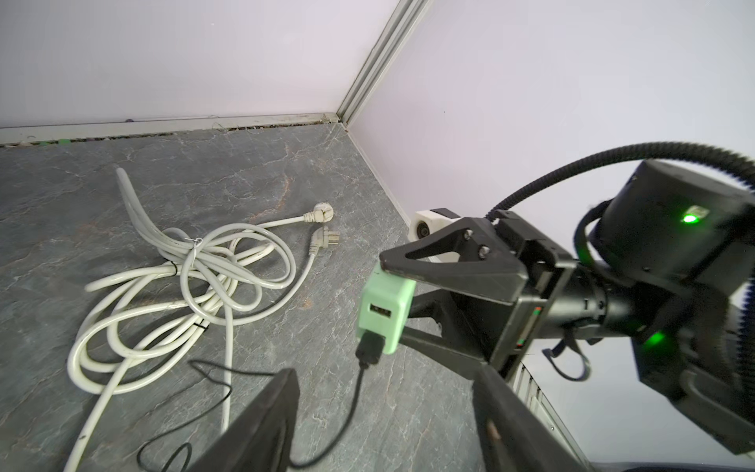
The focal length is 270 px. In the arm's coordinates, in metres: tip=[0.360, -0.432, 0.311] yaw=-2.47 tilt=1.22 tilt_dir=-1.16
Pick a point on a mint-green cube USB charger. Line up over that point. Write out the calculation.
Mint-green cube USB charger: pixel (384, 311)
Spot straight below the gripper: (227, 430)
Offset right in the image ≈ 0.020 m
Offset up in the image ≈ 0.038 m
Image right, in the arm's axes = (cos(yaw), sin(yaw)) = (cos(-2.47), sin(-2.47)) = (-0.783, -0.622)
Image up, in the arm's axes = (-sin(yaw), cos(yaw)) = (0.622, -0.783)
Move = offset right · image right + offset up · image up = 0.020 · (-0.783, -0.622) + 0.038 · (0.622, -0.783) = (0.008, -0.042) m
Target = tip + move = (0.360, -0.432) + (0.008, -0.042) = (0.368, -0.474) m
Distance to move = √(0.008² + (-0.042)²) = 0.043 m
Lined up before moving (within 0.02 m)? 0.043 ≥ 0.02, so no
